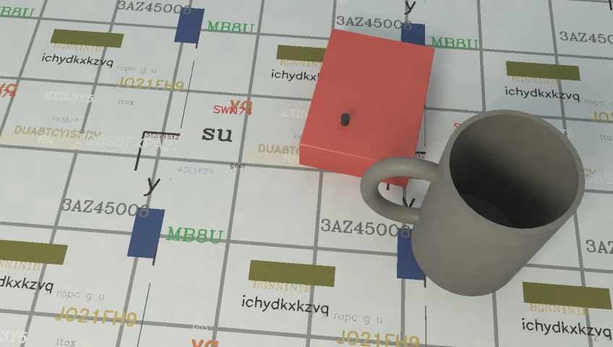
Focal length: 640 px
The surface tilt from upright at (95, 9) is 90°.
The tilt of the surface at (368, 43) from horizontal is 0°.
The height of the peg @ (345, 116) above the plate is 0.7 cm.
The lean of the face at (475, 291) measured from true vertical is 0°.
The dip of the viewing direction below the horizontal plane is 63°.
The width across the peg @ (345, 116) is 0.5 cm.
